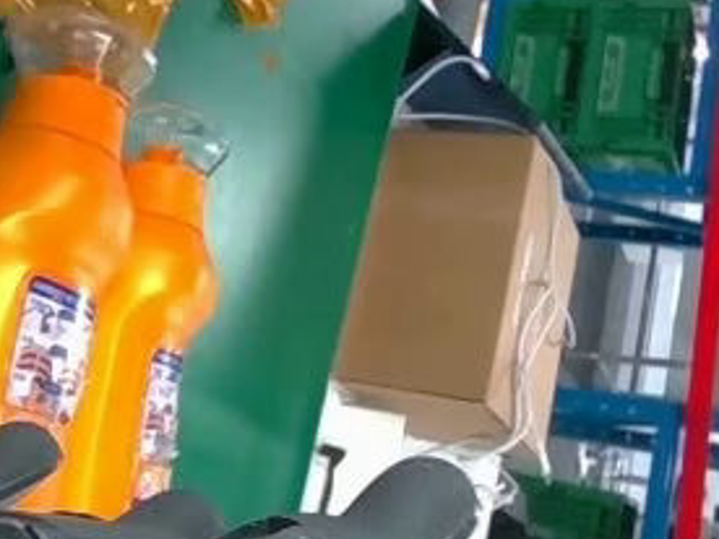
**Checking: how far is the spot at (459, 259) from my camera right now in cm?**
86.1

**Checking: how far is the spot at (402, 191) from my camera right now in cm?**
88.2

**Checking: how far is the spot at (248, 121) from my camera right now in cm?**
67.8

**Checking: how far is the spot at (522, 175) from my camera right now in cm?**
87.0

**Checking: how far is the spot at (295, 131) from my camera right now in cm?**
73.8

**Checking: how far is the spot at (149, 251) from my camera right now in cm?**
49.1

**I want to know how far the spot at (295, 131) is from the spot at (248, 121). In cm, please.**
6.5

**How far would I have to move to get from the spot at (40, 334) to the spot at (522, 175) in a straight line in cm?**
51.8

